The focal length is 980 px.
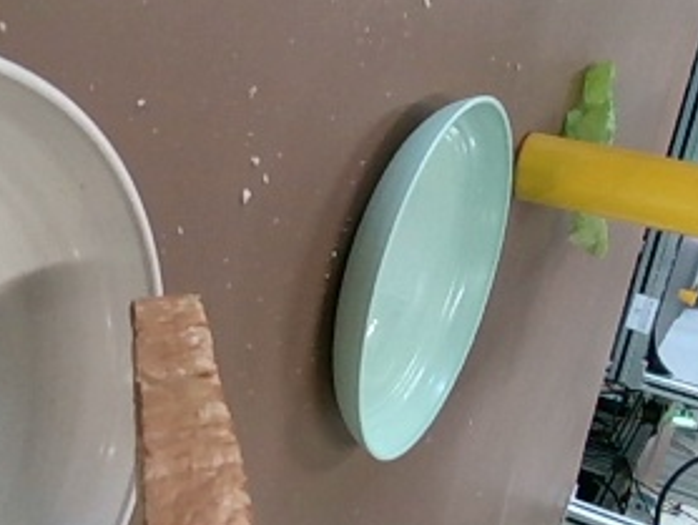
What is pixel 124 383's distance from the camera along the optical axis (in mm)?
294

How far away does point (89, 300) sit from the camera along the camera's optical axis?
0.278 metres

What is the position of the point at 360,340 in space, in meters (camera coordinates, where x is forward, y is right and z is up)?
(0.456, 0.005, -0.037)

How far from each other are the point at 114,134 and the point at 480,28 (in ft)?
1.035

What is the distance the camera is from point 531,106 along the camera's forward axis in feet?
2.285

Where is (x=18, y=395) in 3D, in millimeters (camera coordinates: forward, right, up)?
(267, -93, -37)

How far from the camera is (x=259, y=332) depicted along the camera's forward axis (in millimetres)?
410

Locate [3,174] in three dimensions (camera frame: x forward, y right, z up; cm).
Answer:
(23.8, -8.5, 2.2)

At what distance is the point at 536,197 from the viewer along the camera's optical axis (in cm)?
71.3

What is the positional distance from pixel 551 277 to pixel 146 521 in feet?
2.664

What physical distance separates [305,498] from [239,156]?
0.739 feet

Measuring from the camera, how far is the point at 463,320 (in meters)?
0.618

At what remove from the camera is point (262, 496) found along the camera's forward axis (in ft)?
1.501

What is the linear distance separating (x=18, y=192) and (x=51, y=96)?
3.3 cm

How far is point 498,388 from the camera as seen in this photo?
867 millimetres

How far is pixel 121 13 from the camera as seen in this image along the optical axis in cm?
28.0

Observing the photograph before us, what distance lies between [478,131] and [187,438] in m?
0.397

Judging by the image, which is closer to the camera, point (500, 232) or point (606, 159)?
point (500, 232)

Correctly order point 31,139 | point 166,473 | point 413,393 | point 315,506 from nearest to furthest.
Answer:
point 166,473 < point 31,139 < point 315,506 < point 413,393

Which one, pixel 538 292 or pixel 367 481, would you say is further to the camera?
pixel 538 292

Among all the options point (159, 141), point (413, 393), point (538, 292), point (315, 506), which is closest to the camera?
point (159, 141)

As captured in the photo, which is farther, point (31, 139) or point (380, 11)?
point (380, 11)

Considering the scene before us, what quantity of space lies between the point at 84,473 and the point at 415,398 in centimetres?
31.3
